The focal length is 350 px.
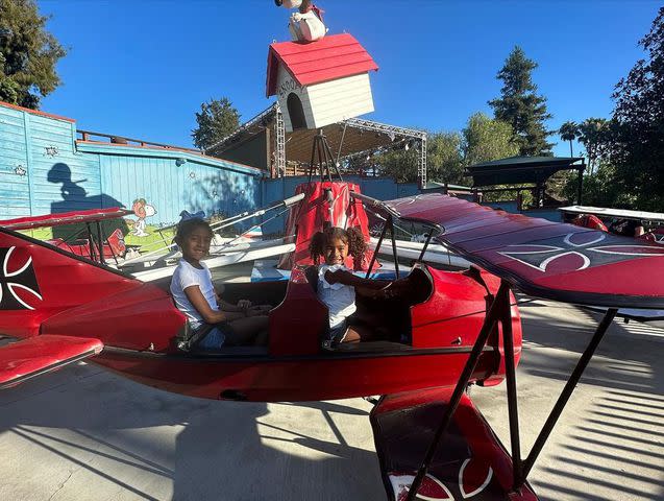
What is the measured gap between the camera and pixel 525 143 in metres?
39.3

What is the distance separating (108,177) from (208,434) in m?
9.80

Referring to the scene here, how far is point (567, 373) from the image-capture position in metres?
3.71

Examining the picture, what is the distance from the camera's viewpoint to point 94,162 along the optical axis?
977 cm

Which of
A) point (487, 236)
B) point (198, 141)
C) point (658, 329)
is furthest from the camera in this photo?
point (198, 141)

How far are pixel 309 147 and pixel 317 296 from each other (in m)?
18.8

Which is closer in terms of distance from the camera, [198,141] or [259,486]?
[259,486]

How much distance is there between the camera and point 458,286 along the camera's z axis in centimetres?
256

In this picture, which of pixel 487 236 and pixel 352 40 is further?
pixel 352 40

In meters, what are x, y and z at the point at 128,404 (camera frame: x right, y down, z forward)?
(-1.89, 1.43, 3.25)

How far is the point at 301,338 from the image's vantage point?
7.88ft

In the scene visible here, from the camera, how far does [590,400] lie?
321cm

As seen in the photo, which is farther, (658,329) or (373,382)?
(658,329)

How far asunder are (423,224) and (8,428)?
3725 mm

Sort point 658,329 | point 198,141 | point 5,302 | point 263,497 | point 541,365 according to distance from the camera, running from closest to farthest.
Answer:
point 263,497
point 5,302
point 541,365
point 658,329
point 198,141

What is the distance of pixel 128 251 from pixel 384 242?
6.99 meters

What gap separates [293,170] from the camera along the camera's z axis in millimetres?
19641

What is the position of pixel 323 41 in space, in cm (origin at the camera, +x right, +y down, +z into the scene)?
(-19, -477, 798)

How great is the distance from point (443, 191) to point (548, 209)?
4746 millimetres

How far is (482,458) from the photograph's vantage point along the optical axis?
207 centimetres

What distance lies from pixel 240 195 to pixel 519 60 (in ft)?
146

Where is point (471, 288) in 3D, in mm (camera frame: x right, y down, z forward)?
(1033, 281, 2586)

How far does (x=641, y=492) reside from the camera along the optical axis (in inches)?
84.7
